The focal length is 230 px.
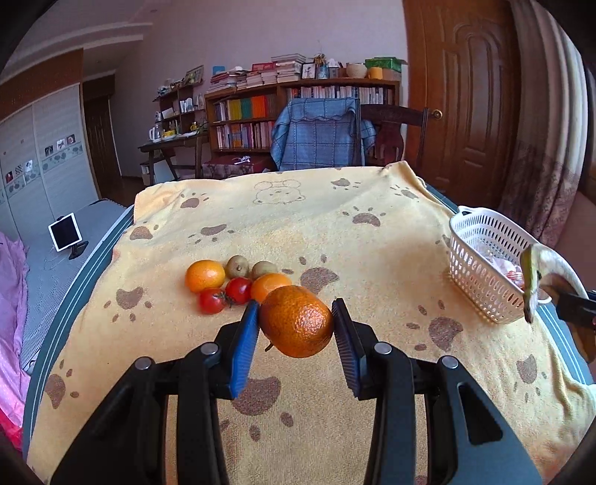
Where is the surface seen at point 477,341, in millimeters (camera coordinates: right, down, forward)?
(191, 101, 169)

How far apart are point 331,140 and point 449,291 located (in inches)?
47.30

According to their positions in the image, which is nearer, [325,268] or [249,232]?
[325,268]

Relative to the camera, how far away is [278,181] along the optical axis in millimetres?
485

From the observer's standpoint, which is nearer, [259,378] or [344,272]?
[259,378]

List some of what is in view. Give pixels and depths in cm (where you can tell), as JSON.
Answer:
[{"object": "stand", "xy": [78, 250]}, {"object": "blue plaid cover", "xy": [320, 130], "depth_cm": 123.2}, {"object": "yellow paw-print towel", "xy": [298, 223], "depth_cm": 33.7}, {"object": "mandarin", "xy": [295, 327], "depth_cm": 10.1}]

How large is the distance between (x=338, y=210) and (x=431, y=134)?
1373mm

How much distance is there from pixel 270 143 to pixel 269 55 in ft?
2.635

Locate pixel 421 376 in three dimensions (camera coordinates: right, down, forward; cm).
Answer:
(4.5, 4.7, 6.3)

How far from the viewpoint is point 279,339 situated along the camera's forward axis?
103 millimetres

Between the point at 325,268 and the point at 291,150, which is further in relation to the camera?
the point at 291,150

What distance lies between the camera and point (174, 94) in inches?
77.26

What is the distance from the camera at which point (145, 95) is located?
7.759ft

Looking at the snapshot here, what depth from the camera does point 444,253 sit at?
287 mm

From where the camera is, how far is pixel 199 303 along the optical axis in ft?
0.702

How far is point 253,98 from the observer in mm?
1563

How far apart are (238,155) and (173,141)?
0.723m

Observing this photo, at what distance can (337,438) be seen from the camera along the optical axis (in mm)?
122
